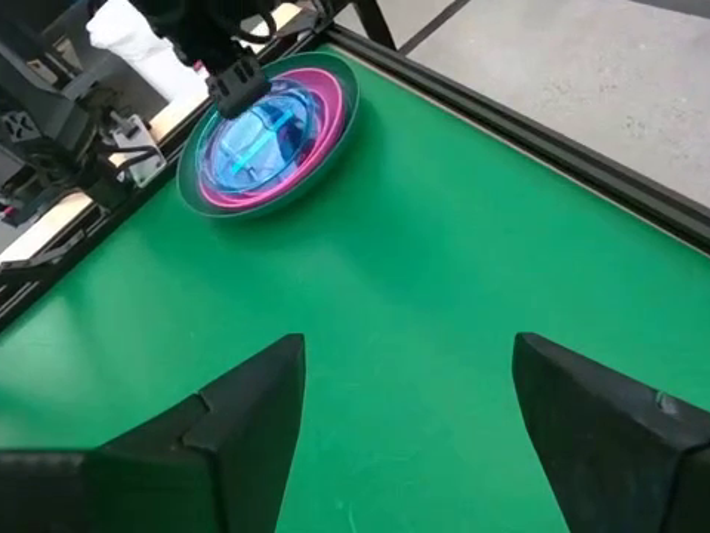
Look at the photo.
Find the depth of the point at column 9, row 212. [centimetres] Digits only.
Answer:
258.0
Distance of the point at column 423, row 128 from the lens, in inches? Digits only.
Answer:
19.7
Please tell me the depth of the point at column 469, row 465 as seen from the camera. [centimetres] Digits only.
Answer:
31.7
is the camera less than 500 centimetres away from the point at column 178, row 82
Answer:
yes
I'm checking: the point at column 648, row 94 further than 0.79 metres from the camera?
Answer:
yes
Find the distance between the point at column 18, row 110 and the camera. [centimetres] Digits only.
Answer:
53.4
